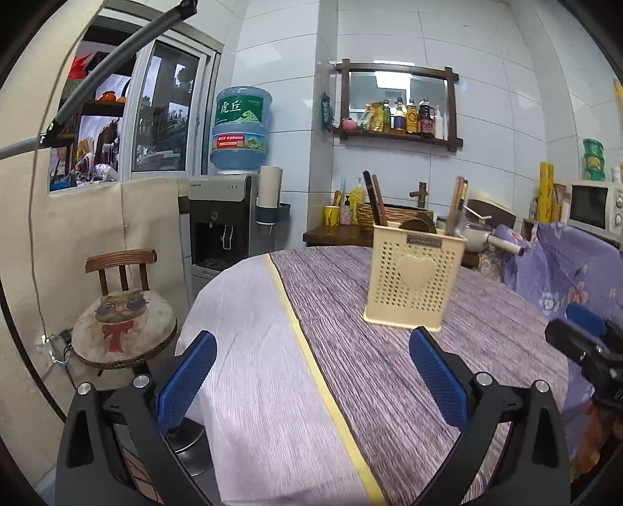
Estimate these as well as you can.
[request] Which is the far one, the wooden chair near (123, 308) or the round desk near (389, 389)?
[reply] the wooden chair
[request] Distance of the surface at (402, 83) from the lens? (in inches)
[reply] About 42.7 in.
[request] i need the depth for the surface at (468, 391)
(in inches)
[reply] It's about 2.3 in away.
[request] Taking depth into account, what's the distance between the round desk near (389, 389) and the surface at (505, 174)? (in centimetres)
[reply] 151.3 cm
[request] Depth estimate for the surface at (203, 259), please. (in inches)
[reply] Looks like 40.7 in.
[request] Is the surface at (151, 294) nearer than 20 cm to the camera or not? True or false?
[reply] False
